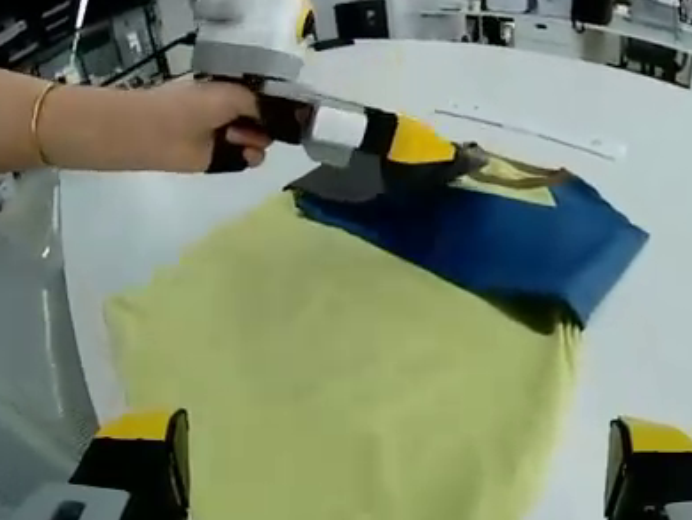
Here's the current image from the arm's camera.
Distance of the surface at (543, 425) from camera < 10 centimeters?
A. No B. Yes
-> A
